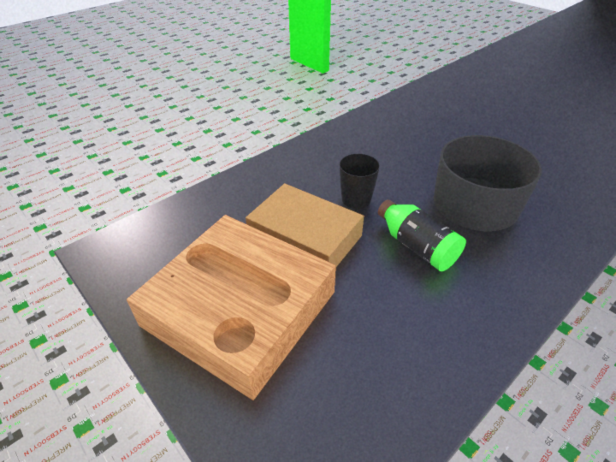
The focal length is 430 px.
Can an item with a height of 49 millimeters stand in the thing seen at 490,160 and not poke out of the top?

yes

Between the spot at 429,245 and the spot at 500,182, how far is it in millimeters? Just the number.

259

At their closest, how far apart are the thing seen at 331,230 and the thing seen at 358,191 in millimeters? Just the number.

46

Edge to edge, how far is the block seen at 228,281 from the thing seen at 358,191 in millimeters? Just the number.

167

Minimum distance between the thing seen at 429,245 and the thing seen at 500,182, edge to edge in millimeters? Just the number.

56

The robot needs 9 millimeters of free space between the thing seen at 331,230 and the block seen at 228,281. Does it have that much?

yes

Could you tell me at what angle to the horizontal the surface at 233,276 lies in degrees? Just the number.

0

